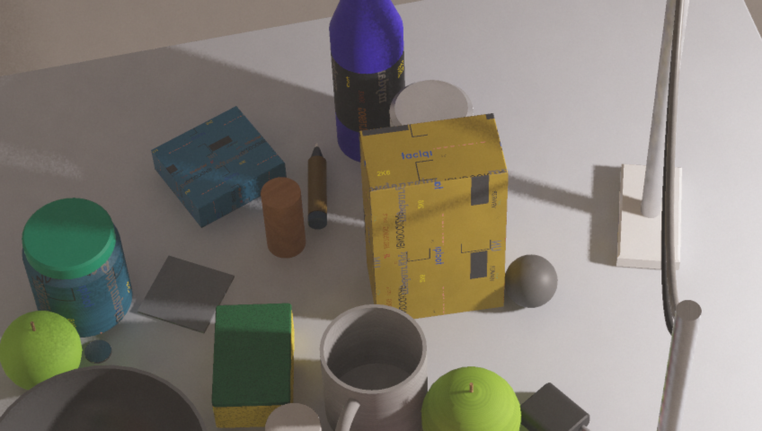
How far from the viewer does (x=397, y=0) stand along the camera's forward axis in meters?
3.03

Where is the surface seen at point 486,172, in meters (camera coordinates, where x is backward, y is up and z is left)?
(-1.418, 0.031, -0.078)

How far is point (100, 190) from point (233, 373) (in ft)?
0.81

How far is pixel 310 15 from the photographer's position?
301.3 cm

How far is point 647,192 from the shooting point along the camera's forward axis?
1.56 metres

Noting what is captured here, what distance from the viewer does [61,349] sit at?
4.863 feet

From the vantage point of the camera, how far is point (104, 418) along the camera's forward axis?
1.48 m

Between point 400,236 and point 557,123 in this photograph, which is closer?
point 400,236

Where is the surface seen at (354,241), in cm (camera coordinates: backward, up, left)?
(-159.8, -2.2, 2.2)

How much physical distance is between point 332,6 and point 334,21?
1.49 metres

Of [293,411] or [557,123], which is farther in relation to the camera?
[557,123]

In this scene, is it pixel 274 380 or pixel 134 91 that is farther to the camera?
pixel 134 91

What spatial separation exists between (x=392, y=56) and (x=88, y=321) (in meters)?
0.32

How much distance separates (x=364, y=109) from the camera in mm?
1592

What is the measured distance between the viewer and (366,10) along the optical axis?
1.52 meters

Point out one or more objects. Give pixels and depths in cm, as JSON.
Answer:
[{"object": "tile", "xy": [186, 294], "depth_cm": 156.8}, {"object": "cylinder", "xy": [283, 217], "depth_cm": 154.7}]

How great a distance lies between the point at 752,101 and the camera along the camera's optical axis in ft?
5.50

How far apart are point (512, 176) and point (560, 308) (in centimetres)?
14.1
